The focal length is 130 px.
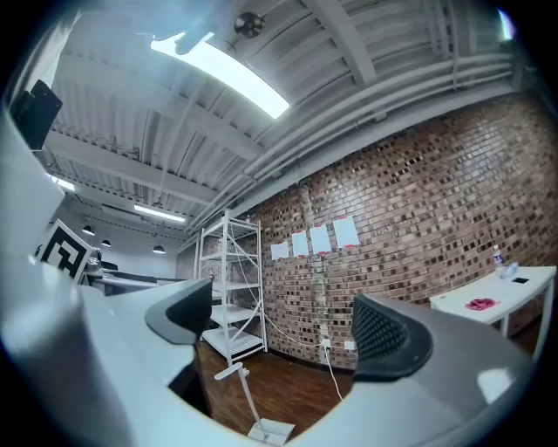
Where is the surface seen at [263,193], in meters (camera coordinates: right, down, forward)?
(-0.292, -0.456, 2.283)

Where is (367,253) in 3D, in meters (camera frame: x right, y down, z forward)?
(0.787, 0.311, 1.044)

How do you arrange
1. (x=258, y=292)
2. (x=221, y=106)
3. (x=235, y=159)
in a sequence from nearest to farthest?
1. (x=221, y=106)
2. (x=258, y=292)
3. (x=235, y=159)

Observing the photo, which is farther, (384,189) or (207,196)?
(207,196)

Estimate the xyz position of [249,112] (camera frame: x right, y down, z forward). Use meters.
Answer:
(-0.382, -1.341, 1.362)

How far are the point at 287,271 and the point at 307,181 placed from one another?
3.959ft

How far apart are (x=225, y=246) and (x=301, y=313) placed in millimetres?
1187

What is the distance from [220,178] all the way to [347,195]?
90.51 inches

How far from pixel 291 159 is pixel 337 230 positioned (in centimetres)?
106.9

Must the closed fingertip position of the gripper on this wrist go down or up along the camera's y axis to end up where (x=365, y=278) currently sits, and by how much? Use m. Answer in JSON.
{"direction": "down", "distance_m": 0.471}

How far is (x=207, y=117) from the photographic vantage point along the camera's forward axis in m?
1.193

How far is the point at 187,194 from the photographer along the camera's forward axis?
2217 millimetres

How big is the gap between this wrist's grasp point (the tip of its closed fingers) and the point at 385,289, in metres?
1.287

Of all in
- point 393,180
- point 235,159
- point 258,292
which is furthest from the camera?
point 235,159

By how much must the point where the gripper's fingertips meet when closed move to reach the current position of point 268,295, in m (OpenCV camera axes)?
(-0.160, 0.992, 1.545)

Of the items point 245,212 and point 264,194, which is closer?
point 264,194

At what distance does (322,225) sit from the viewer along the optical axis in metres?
1.420

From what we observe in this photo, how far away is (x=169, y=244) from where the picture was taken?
5033mm

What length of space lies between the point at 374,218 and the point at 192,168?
2835mm

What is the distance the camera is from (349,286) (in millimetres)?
1067

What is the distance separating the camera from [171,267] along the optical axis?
479.4cm

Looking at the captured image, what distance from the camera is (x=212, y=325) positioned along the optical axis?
224.1 centimetres

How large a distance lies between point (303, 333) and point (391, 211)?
1539 mm

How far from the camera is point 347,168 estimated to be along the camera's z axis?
136.5 cm

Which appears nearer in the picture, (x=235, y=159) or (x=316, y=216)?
(x=316, y=216)

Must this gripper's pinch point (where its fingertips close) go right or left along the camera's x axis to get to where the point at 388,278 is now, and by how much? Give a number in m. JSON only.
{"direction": "right", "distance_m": 0.915}

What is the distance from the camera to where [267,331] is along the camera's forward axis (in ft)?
4.881
